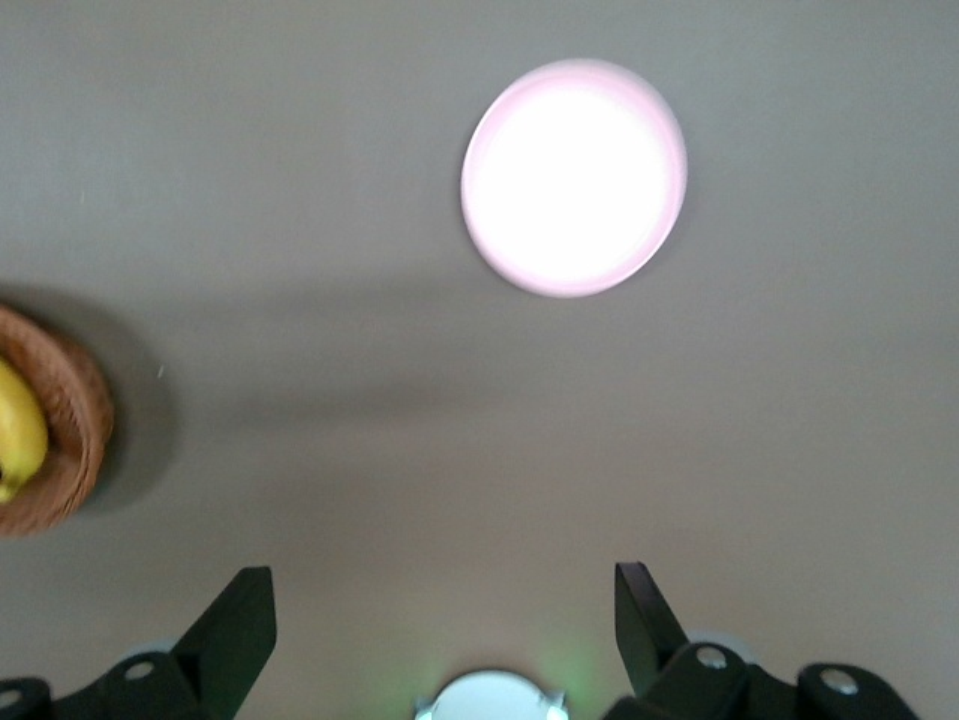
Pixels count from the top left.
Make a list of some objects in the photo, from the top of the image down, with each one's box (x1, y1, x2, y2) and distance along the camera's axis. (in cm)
white round plate: [462, 60, 686, 297]; 52.9 cm
brown wicker basket: [0, 304, 114, 536]; 52.3 cm
yellow banana: [0, 358, 48, 502]; 54.9 cm

